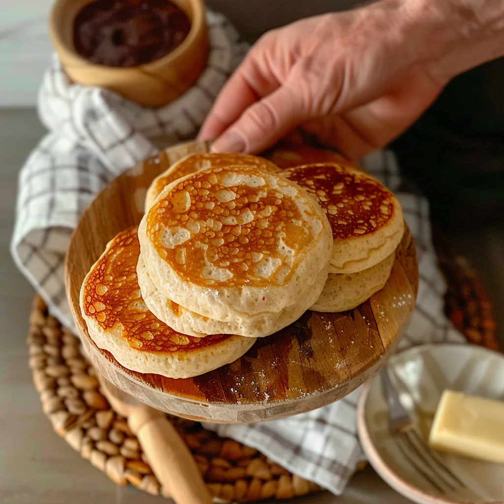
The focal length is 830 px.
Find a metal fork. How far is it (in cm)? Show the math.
Position in the image: (417, 444)
Endpoints: (381, 371), (449, 493)
Size in the image = √((449 − 381)² + (493 − 371)²) = 140 px
Physical size ≈ 9.8 cm
Depth = focal length × physical size / size in the image = 830 × 9.8 / 140 = 58.1 cm
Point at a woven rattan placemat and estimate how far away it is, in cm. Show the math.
Position in the image: (207, 450)
Endpoints: (55, 428), (496, 344)
Size in the image = √((496 − 55)² + (428 − 344)²) = 449 px
Physical size ≈ 32.1 cm
Depth = focal length × physical size / size in the image = 830 × 32.1 / 449 = 59.3 cm
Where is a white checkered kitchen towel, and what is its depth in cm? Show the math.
Position in the image: (124, 143)
Endpoints: (40, 101), (357, 391)
Size in the image = √((357 − 40)² + (391 − 101)²) = 430 px
Physical size ≈ 32.9 cm
Depth = focal length × physical size / size in the image = 830 × 32.9 / 430 = 63.5 cm
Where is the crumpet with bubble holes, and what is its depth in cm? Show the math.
Position in the image: (235, 242)
Endpoints: (139, 237), (330, 245)
Size in the image = √((330 − 139)² + (245 − 237)²) = 191 px
Physical size ≈ 9.9 cm
Depth = focal length × physical size / size in the image = 830 × 9.9 / 191 = 43.0 cm
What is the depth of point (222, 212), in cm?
43.3
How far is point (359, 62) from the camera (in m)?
0.569
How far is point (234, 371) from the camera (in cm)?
43.8
